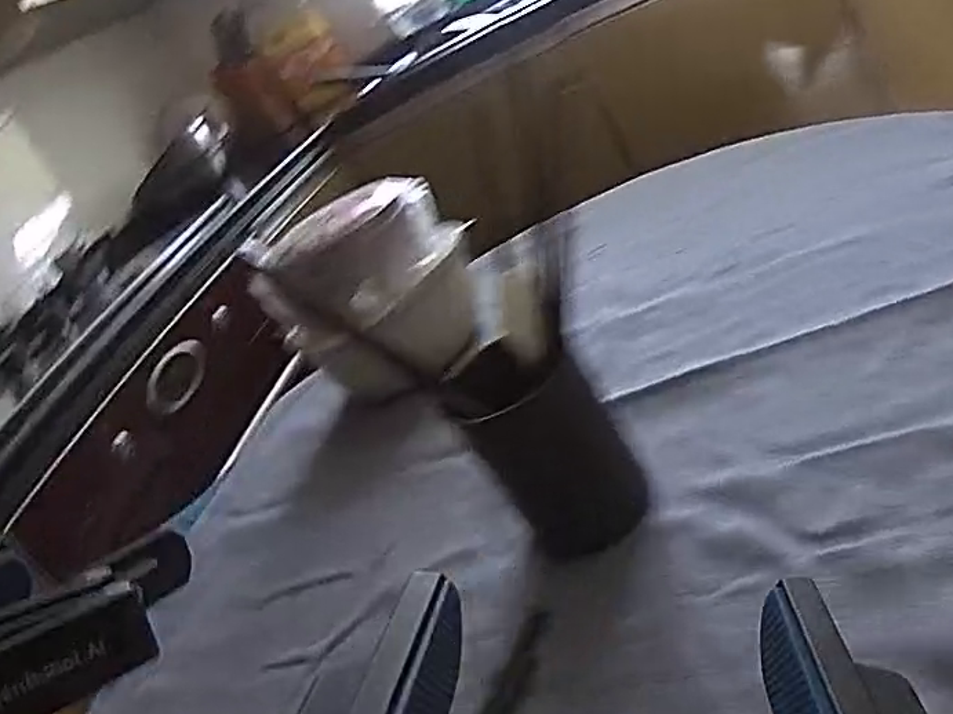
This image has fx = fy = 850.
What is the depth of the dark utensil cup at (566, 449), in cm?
43.5
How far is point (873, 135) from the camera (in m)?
0.70
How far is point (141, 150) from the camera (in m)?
1.65
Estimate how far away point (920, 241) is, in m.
0.53
